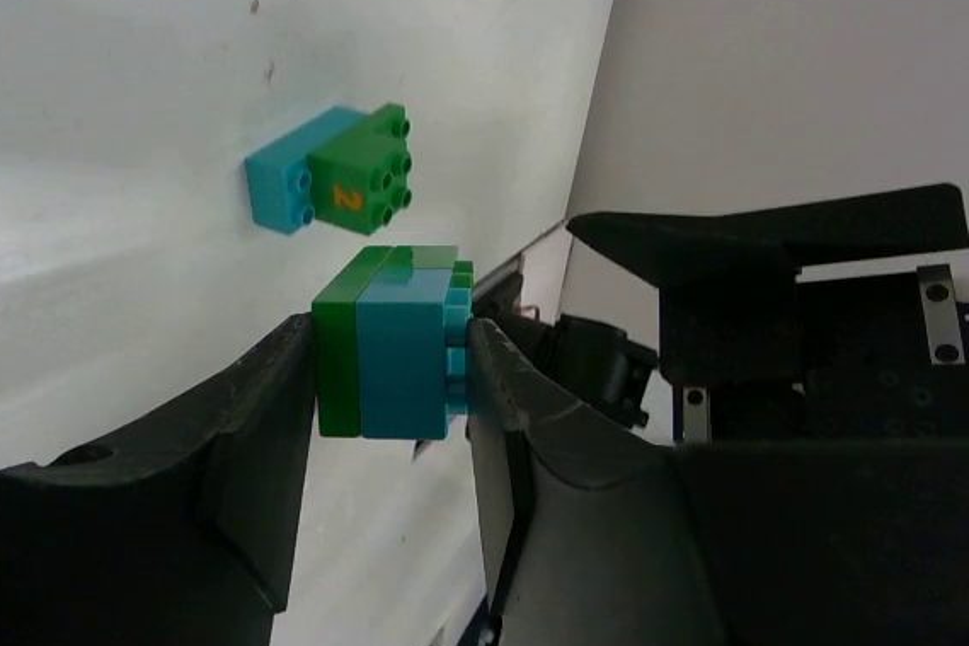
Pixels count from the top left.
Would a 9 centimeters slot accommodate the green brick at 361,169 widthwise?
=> Yes.
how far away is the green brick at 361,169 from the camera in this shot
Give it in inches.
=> 10.3 inches.
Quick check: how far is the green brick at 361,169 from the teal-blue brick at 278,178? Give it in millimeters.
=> 33 millimeters.
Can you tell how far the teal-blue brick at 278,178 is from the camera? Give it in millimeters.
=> 262 millimeters.
